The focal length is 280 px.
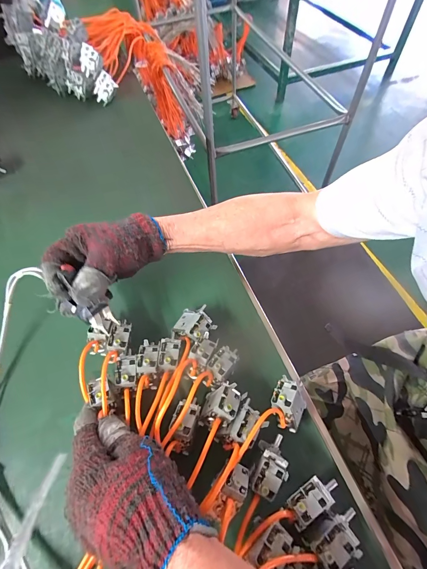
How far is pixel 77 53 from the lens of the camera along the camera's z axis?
63.8 centimetres

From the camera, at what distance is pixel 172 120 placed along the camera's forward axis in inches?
53.49

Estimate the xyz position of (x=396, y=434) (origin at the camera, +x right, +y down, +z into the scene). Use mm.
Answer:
(227, 186, 349)

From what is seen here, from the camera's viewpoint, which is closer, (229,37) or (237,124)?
(237,124)

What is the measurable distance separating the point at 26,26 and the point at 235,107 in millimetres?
1375

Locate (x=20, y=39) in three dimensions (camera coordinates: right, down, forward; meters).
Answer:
(-0.444, -0.563, 0.647)

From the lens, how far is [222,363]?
0.325 meters

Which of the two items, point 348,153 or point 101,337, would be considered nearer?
point 101,337

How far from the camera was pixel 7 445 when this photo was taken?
33.2 centimetres

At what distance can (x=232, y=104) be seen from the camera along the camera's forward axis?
1.790 metres

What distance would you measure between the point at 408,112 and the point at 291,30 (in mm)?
940

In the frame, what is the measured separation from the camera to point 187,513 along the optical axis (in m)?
0.209

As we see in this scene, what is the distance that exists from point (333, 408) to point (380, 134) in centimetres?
213.5

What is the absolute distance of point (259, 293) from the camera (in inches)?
47.74

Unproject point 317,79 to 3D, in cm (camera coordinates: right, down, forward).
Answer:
(78.3, -153.6, 210.4)

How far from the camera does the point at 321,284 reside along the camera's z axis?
1.212m

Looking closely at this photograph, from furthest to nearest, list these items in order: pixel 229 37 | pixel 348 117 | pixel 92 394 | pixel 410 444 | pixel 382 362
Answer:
pixel 229 37 → pixel 348 117 → pixel 382 362 → pixel 410 444 → pixel 92 394

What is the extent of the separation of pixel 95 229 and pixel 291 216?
246 millimetres

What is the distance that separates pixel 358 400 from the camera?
408mm

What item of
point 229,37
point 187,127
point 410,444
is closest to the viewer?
point 410,444

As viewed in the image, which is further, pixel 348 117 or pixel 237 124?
pixel 237 124

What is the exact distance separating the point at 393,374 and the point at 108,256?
1.357 ft

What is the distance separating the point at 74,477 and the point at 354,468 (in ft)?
1.160
